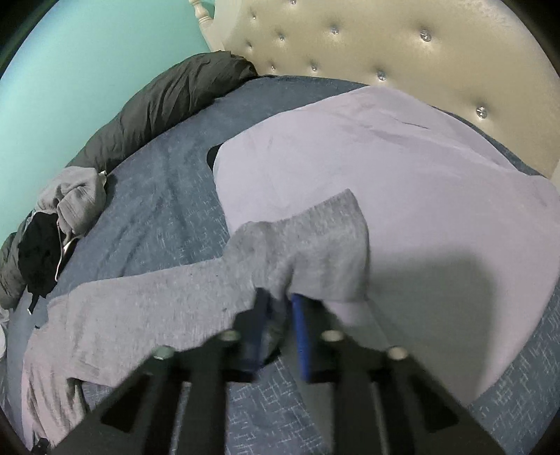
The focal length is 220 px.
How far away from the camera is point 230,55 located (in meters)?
0.530

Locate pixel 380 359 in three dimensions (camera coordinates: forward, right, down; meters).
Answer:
(0.063, 0.037, 0.044)

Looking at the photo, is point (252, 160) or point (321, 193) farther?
point (252, 160)

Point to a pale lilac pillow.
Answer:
(403, 168)

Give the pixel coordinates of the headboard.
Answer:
[385, 53]

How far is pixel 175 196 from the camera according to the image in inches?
12.80

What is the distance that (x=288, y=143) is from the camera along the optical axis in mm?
185

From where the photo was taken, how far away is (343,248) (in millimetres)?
118

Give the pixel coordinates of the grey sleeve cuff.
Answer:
[315,245]

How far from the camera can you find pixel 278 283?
4.75 inches

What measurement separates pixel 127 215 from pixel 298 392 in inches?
17.23

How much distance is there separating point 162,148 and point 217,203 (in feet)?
1.338

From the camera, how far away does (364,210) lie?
0.126 metres

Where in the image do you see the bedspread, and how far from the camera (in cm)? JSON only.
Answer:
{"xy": [158, 203], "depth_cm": 33.9}

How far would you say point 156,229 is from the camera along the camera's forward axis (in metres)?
0.294

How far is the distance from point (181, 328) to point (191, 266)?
0.068 m

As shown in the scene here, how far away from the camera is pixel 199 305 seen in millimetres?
182

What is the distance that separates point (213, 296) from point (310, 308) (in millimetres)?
112

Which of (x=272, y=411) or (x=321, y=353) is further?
(x=272, y=411)

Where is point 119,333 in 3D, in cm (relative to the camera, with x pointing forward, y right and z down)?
(18.9, -19.4, 11.6)

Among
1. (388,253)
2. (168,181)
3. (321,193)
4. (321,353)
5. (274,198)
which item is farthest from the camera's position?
(168,181)
